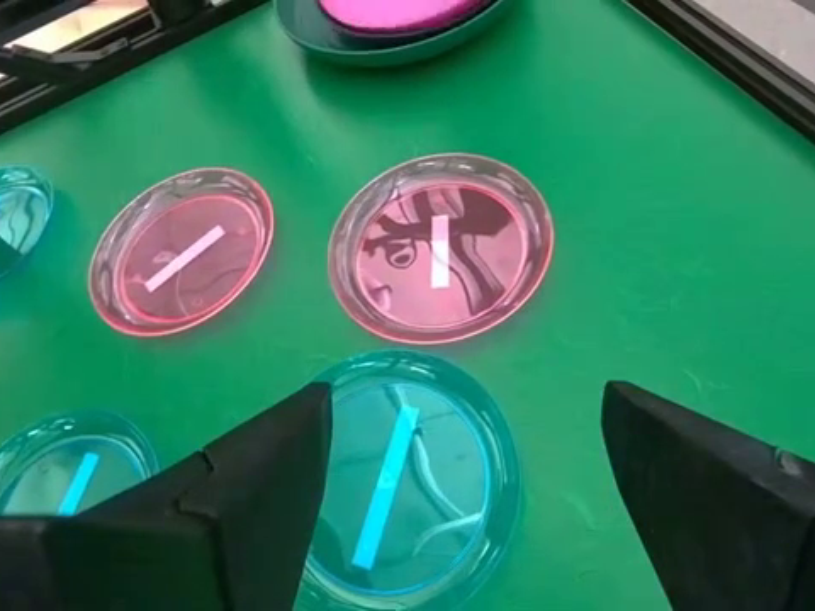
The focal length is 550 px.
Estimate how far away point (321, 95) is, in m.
0.503
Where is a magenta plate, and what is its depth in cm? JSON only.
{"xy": [440, 243], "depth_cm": 39.2}
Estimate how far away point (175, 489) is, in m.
0.064
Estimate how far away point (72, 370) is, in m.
0.410
